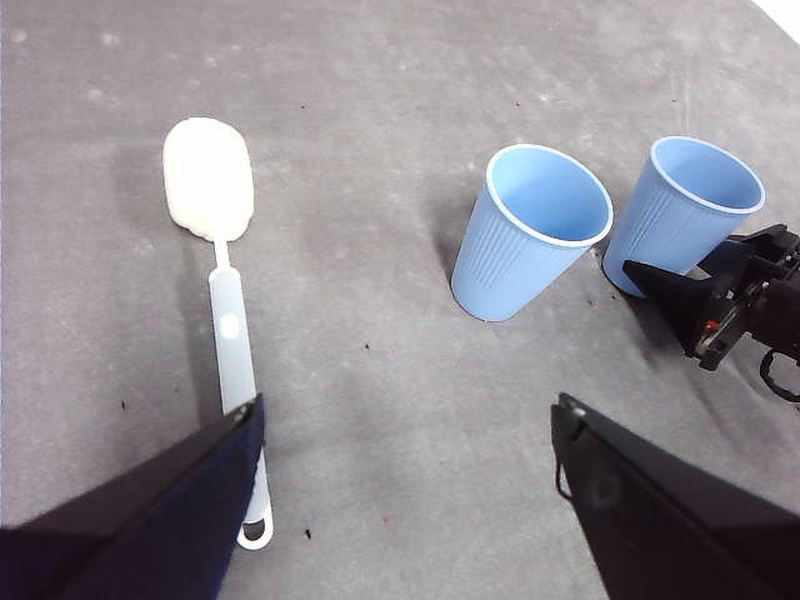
The side offset from the fingertips to the handle near column 234, row 359 works out to 0.101 m to the left.
The axial distance from the jaws to the handle near column 234, row 359 is 0.179 m.
The arm's lateral step to align the jaws with the cup near column 543, row 209 is 0.093 m to the right.
The camera is separated from the cup near column 543, row 209 by 0.396 m.
